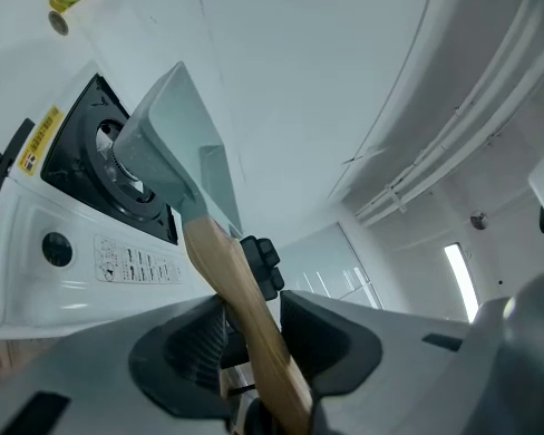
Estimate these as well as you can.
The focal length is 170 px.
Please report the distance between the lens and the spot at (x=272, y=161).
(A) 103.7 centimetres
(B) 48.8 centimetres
(A)

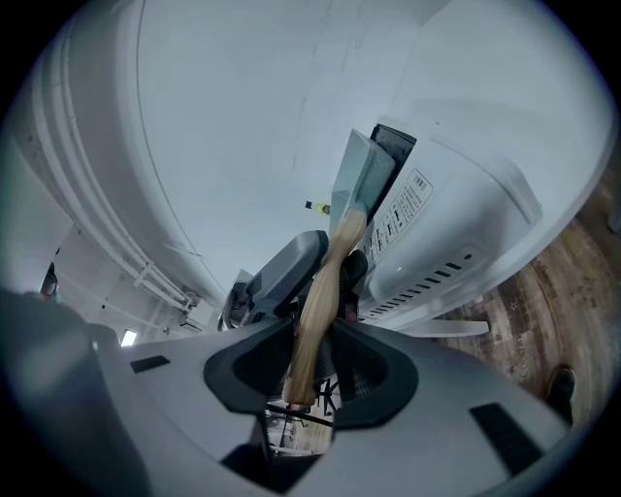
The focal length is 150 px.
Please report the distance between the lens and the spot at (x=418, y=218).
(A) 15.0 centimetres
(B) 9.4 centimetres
(B)

